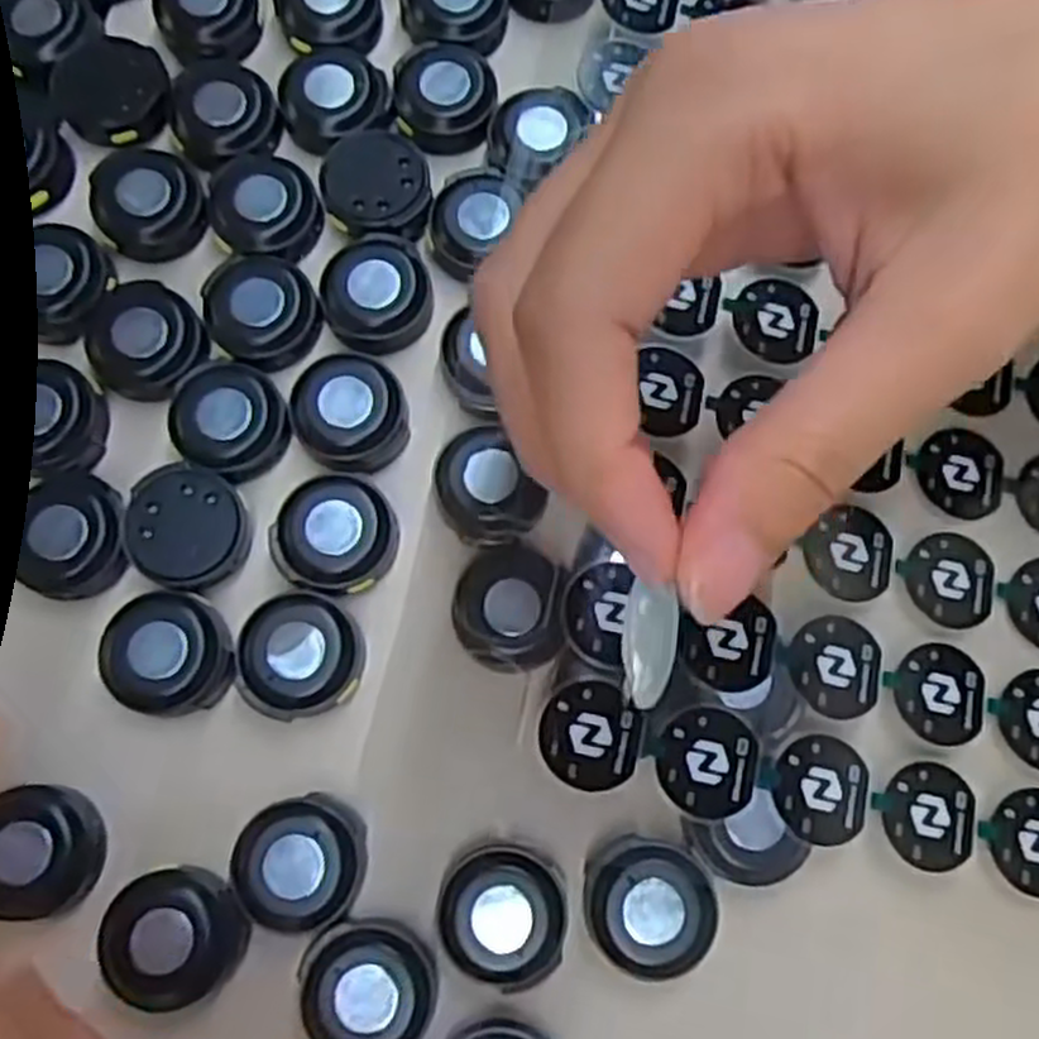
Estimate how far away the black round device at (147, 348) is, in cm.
25.6
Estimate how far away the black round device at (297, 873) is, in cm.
22.5
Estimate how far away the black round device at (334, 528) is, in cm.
24.4
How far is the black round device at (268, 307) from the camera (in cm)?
25.9
